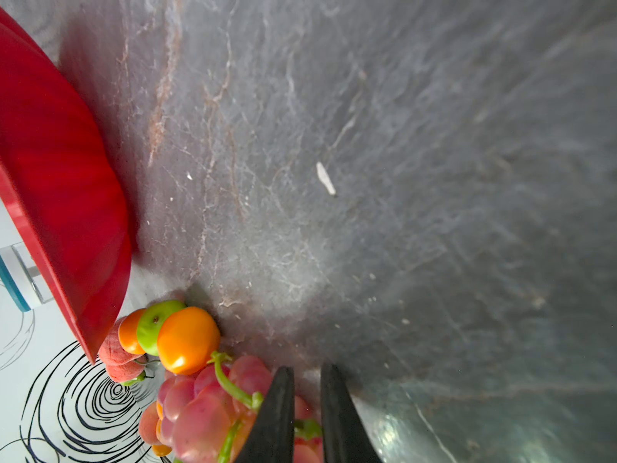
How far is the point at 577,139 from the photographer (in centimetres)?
4.0

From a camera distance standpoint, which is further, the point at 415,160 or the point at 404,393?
the point at 404,393

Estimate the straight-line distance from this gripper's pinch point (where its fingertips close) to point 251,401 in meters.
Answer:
0.022

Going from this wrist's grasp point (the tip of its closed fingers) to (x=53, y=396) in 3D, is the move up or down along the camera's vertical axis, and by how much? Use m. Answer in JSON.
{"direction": "down", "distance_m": 0.297}

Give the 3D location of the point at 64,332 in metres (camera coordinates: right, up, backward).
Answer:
(-0.584, -0.227, -0.613)

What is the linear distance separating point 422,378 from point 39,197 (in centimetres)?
16.0

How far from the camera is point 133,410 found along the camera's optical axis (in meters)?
0.655

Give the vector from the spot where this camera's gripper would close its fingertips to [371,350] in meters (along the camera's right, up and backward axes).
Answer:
(0.022, 0.015, 0.014)

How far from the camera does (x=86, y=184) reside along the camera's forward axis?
0.141 metres

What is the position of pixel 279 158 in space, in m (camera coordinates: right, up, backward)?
(-0.009, 0.021, -0.078)

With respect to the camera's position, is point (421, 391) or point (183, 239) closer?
point (421, 391)

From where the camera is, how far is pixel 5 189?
0.102 metres

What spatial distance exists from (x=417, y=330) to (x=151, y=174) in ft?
0.466

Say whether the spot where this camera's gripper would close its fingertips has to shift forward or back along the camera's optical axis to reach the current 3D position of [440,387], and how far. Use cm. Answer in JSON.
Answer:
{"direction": "back", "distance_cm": 2.5}

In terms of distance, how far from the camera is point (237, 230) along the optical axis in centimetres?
10.5

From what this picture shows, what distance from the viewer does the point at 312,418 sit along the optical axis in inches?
4.42

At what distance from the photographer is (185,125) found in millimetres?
102

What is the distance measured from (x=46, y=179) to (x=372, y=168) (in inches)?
5.69

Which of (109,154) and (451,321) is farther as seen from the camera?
(109,154)

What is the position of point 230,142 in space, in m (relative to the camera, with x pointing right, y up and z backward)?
(-0.027, 0.029, -0.089)

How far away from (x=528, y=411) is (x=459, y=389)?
13mm

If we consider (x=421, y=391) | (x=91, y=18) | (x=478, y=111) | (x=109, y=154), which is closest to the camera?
(x=478, y=111)

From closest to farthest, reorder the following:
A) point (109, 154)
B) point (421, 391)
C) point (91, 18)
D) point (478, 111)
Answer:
point (478, 111)
point (421, 391)
point (91, 18)
point (109, 154)

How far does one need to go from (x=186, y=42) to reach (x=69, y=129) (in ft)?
0.329

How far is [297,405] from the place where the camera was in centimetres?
11.3

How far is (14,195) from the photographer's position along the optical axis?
10.1cm

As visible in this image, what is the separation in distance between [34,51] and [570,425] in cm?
23.9
